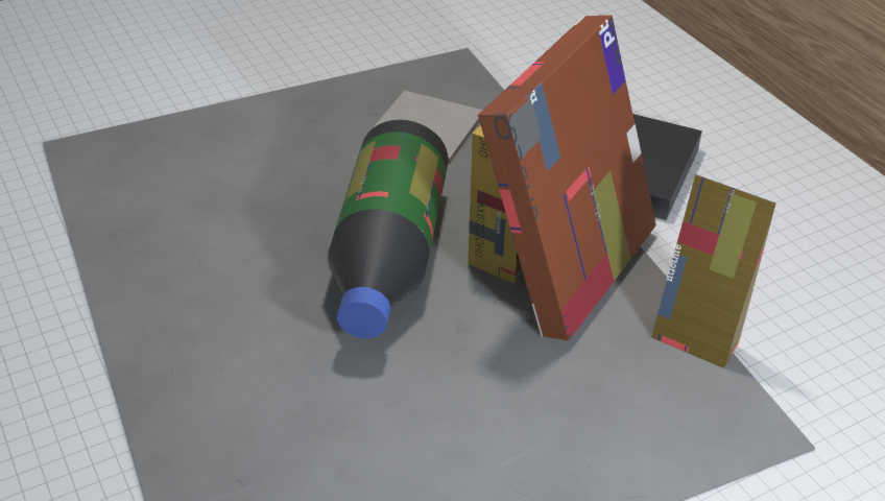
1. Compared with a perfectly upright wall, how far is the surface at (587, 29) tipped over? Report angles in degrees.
71
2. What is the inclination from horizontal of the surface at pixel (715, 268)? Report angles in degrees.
78
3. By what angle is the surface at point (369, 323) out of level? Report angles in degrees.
90
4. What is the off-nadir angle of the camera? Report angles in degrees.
49
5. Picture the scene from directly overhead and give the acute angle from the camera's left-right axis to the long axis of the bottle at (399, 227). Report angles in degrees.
83
